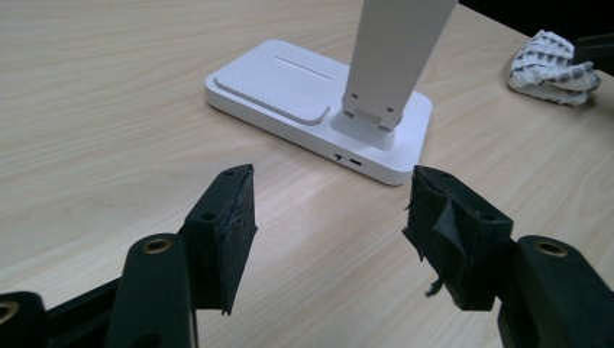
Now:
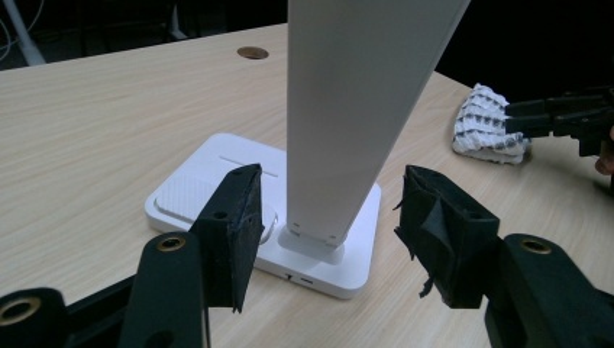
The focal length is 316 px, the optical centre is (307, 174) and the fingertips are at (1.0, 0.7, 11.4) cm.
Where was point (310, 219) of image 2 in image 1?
[370, 94]
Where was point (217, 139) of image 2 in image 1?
[273, 44]
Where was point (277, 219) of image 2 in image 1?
[329, 110]
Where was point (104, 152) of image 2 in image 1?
[166, 46]
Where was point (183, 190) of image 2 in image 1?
[241, 74]
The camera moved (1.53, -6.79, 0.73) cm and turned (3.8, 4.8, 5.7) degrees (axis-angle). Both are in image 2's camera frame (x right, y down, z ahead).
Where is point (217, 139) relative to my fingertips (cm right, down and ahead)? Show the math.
Match in image 1: (273, 44)
Lens distortion: small
Without the rotation = (273, 44) rotated by (-3.8, -4.8, -5.7) degrees = (235, 71)
Shift in y = 71 - 139 = -68 px
Pixels from centre = 71 - 174 = -103 px
Depth = (focal length * move down - pixels from centre * move ahead) / shift = (316 * (-6.79) - (-103) * 0.73) / (-68) = (-2145.64 - (-75.19)) / (-68) = -2070.45 / (-68) = 30.4 cm
Right of the camera = (x - centre x) * depth / focal length = (217 - 307) * 30.4 / 316 = -8.7 cm
Down from the camera = (y - centre y) * depth / focal length = (139 - 174) * 30.4 / 316 = -3.4 cm
From the fingertips = (right, down, depth) - fingertips = (-8.7, -3.4, 30.4) - (1.0, 0.7, 11.4) = (-9.7, -4.1, 19.0) cm
If I closed now, would that point be between the fingertips? no
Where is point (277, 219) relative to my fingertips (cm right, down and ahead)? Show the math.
Match in image 1: (329, 110)
Lens distortion: small
Without the rotation = (329, 110) rotated by (-3.8, -4.8, -5.7) degrees = (297, 131)
Shift in y = 131 - 219 = -88 px
Pixels from centre = 131 - 174 = -43 px
Depth = (focal length * move down - pixels from centre * move ahead) / shift = (316 * (-6.79) - (-43) * 0.73) / (-88) = (-2145.64 - (-31.39)) / (-88) = -2114.25 / (-88) = 24.0 cm
Right of the camera = (x - centre x) * depth / focal length = (277 - 307) * 24.0 / 316 = -2.3 cm
Down from the camera = (y - centre y) * depth / focal length = (219 - 174) * 24.0 / 316 = 3.4 cm
From the fingertips = (right, down, depth) - fingertips = (-2.3, 3.4, 24.0) - (1.0, 0.7, 11.4) = (-3.3, 2.7, 12.6) cm
If I closed now, would that point be between the fingertips? no
